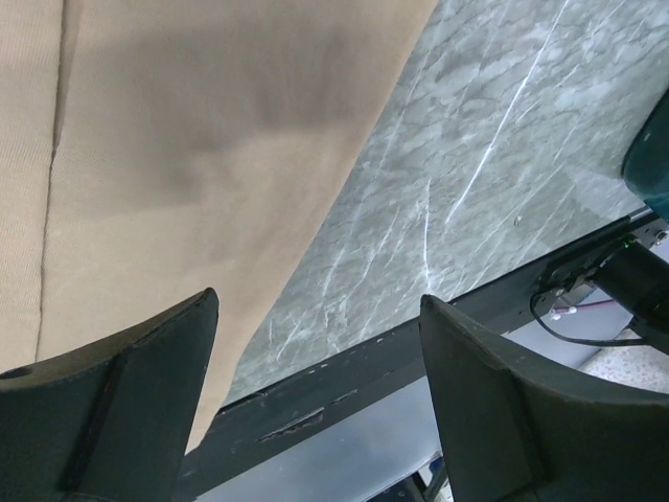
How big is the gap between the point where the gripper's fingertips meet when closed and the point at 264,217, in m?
0.072

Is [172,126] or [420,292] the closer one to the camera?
[172,126]

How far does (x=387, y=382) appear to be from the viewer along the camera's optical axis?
40.7 cm

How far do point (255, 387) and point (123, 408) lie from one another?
0.771 ft

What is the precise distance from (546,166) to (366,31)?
0.195 meters

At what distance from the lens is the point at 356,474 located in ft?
1.922

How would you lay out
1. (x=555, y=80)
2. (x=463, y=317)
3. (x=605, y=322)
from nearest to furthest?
(x=463, y=317), (x=555, y=80), (x=605, y=322)

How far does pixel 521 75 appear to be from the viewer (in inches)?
8.78

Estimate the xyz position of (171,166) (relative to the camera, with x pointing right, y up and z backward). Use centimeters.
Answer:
(-6.5, 3.5, -16.5)

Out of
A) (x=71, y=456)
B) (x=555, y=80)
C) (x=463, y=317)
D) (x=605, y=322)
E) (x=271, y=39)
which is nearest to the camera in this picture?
(x=71, y=456)

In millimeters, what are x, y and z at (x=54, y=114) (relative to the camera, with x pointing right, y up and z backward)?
(-92, 46, -134)

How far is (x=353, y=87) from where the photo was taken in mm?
178

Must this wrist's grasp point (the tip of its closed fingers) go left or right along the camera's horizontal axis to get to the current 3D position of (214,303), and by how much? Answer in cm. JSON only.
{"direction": "left", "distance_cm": 3.7}

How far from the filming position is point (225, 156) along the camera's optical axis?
172mm

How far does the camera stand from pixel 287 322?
27.3cm

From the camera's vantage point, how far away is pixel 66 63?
0.128m

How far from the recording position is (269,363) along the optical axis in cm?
29.6

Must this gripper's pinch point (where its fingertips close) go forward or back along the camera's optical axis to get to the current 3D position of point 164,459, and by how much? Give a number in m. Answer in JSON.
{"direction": "back", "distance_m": 0.044}

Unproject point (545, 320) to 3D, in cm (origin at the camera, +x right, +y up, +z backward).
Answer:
(27.0, -8.5, -51.8)

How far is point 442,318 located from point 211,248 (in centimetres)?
12.5

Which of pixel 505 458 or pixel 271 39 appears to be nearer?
pixel 505 458

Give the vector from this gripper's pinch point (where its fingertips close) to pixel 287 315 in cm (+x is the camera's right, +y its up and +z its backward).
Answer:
(-2.3, -2.3, -11.8)

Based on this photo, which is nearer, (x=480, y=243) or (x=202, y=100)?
(x=202, y=100)

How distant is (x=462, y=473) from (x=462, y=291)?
277 millimetres

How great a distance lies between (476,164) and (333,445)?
1.145 feet

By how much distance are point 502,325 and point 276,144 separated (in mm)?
375

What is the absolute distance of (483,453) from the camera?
86 millimetres
